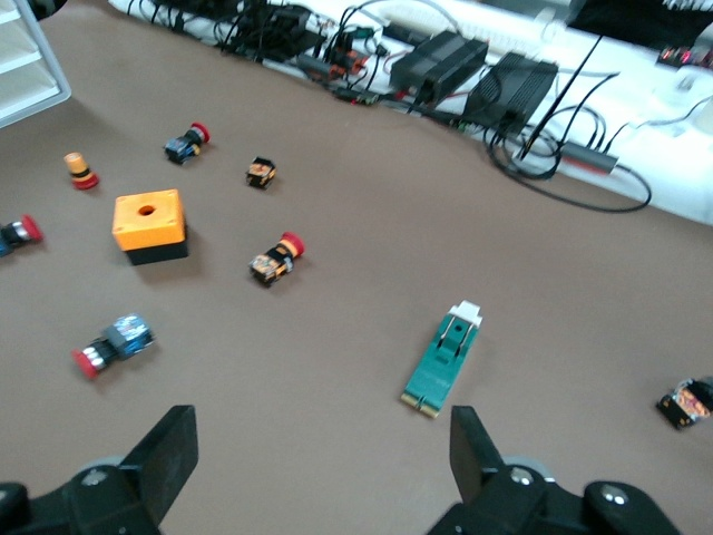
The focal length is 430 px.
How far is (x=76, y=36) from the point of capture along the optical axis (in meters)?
1.018

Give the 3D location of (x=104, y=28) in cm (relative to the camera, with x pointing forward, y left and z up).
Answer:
(105.6, 63.0, 60.2)

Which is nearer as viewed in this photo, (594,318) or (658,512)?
(658,512)

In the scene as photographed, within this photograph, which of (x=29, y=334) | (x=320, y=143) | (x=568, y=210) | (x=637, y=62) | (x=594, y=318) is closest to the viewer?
(x=29, y=334)

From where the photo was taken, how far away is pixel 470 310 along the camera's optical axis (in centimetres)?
51.6

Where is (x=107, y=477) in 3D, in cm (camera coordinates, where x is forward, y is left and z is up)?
(10.6, 6.3, -5.1)

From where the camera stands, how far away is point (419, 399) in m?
0.462

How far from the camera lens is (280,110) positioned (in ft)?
2.812

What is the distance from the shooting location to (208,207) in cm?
67.0

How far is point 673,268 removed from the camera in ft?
2.098

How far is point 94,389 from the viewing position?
18.70 inches

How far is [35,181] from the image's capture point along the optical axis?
0.689 m

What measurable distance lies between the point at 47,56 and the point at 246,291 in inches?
25.18

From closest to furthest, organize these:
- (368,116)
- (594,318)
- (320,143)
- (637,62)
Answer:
(594,318) → (320,143) → (368,116) → (637,62)

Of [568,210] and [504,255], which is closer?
[504,255]

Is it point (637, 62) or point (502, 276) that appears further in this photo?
point (637, 62)

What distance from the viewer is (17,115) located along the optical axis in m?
0.786

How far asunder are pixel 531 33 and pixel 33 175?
1224 mm

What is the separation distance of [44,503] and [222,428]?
1.233ft

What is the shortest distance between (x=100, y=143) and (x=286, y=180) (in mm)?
348

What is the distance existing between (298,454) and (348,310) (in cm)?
18.7

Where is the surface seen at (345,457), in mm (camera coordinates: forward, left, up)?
(444, 14, -191)

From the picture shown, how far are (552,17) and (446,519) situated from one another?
1543mm
